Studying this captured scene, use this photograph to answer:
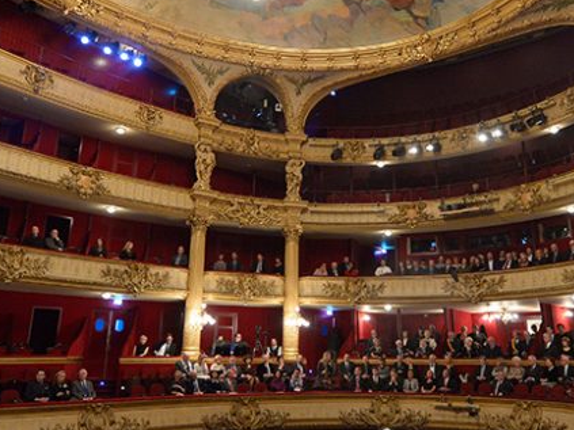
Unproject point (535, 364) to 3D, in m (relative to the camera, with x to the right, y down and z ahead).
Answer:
(6.10, 3.60, 14.38)

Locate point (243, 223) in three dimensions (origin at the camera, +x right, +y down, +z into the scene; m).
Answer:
(-1.39, 0.20, 19.44)

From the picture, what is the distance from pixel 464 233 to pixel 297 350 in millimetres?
7272

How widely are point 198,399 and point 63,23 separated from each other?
39.0 ft

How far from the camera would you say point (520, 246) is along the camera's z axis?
19.6 metres

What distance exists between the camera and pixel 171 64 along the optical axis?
19.2 meters

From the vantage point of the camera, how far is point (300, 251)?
2189 cm

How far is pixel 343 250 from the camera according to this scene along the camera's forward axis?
22.2 m

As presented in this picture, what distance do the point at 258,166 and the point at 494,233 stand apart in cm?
888

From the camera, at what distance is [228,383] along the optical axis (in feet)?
52.7

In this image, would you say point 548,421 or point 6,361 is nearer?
point 548,421

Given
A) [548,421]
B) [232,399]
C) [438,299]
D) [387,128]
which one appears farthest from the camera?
[387,128]

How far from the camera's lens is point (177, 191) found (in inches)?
727

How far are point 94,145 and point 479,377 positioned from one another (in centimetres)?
1339

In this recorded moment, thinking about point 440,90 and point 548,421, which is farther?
point 440,90

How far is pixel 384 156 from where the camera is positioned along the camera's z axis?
67.5 ft

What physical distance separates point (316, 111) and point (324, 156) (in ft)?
11.8

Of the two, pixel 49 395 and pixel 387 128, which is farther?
pixel 387 128

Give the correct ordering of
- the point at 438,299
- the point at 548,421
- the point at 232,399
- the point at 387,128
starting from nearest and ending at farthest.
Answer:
the point at 548,421, the point at 232,399, the point at 438,299, the point at 387,128

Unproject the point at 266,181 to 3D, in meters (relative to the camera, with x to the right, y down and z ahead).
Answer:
(-0.74, -1.40, 22.78)

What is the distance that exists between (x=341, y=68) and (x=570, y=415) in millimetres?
12827

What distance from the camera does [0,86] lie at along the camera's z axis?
1536 centimetres

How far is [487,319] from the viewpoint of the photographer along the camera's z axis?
20.4 meters
